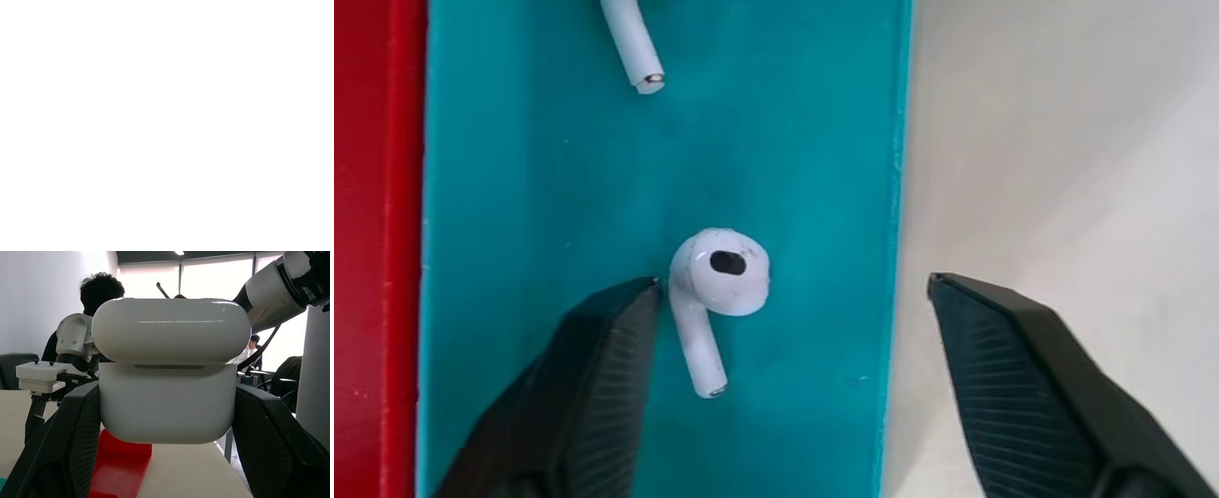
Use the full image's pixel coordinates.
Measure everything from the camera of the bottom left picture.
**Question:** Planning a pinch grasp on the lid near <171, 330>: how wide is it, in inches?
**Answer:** ~0.8 inches.

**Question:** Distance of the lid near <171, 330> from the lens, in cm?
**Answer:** ~7.5 centimetres.

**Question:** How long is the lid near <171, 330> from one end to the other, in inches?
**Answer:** ~2.0 inches.

